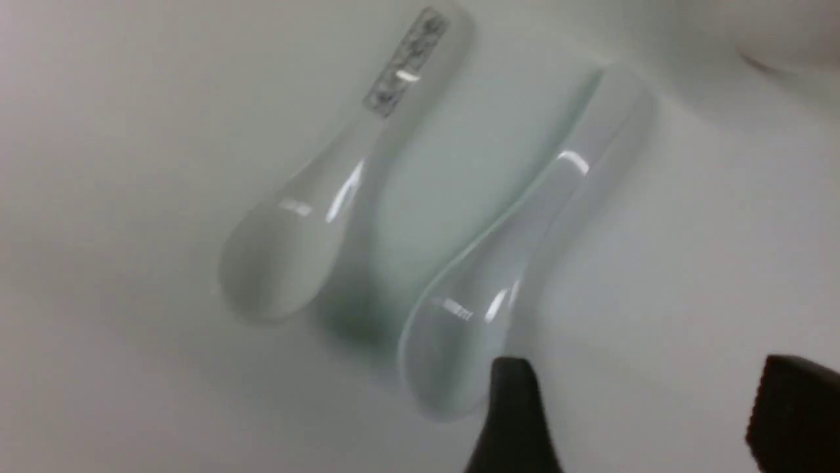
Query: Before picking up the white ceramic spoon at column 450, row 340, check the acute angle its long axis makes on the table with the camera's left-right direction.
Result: Around 61°
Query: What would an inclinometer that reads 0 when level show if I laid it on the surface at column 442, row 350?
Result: Around 1°
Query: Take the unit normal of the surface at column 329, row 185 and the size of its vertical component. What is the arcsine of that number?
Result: Around 89°
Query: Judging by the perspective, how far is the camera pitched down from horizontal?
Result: Around 84°
